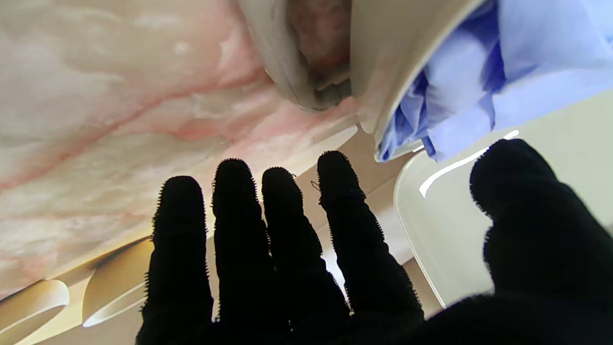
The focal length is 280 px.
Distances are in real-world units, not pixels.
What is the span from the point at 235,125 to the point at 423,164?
0.204 metres

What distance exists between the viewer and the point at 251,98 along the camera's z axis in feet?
0.608

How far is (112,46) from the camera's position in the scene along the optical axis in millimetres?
110

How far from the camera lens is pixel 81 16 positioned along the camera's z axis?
95mm

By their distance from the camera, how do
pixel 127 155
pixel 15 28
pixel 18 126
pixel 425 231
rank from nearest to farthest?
pixel 15 28
pixel 18 126
pixel 127 155
pixel 425 231

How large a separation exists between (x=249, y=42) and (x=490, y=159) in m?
0.117

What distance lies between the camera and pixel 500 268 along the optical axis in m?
0.060

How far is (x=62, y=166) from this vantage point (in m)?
0.163

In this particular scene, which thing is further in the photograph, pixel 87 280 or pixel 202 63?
pixel 87 280

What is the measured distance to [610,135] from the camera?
28.9 cm

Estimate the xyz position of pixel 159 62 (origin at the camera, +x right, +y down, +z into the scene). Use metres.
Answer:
(-0.066, -0.049, 0.127)

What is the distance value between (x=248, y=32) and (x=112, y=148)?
108 millimetres

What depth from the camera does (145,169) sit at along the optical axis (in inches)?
8.23

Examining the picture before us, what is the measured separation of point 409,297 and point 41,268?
0.390m

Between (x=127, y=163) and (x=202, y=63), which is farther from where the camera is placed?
(x=127, y=163)

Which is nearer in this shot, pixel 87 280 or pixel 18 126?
pixel 18 126

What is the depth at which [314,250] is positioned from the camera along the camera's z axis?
106 millimetres

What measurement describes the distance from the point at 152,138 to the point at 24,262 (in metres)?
0.223

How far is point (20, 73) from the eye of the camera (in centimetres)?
10.3

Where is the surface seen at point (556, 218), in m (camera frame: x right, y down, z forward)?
(0.051, 0.009, 0.056)

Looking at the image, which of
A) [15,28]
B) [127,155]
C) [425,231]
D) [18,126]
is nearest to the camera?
[15,28]

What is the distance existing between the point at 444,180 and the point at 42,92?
319 millimetres

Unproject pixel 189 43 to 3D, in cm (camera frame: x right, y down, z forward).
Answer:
(-5.1, -5.7, 12.4)
